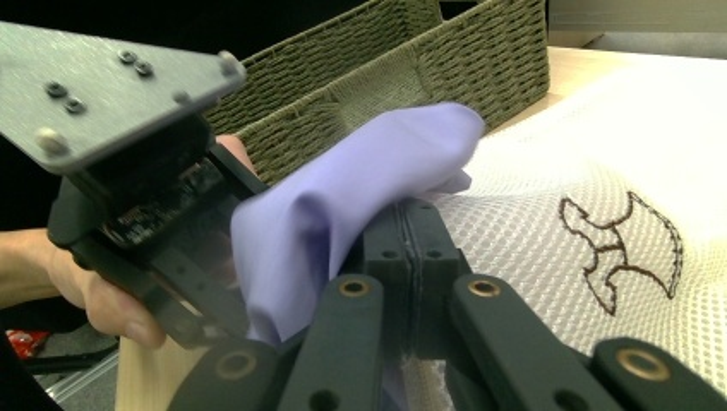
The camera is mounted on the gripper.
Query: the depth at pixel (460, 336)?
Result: 0.075 meters
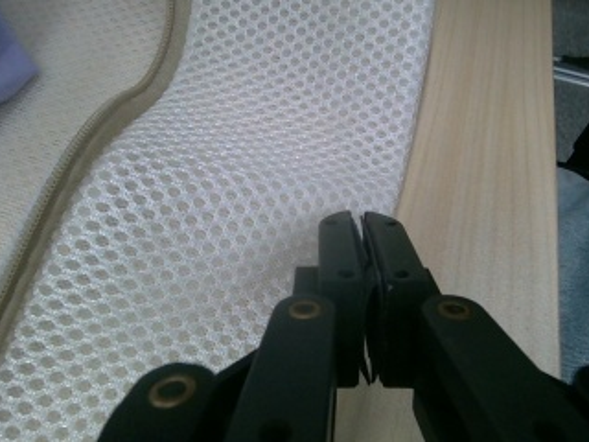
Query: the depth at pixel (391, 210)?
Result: 0.129 meters
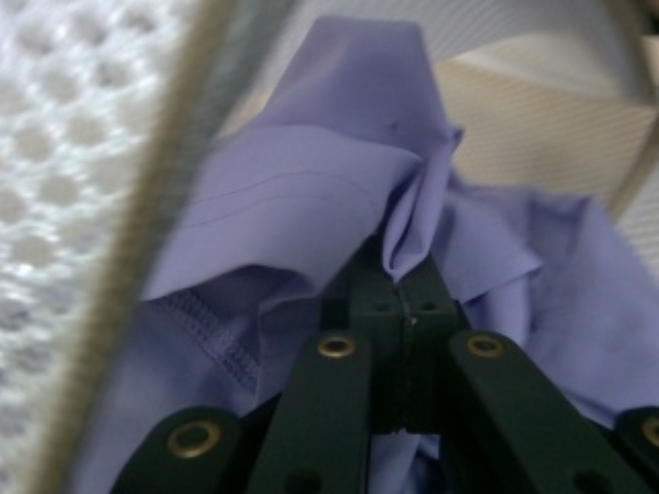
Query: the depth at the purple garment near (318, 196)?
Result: 0.103 meters
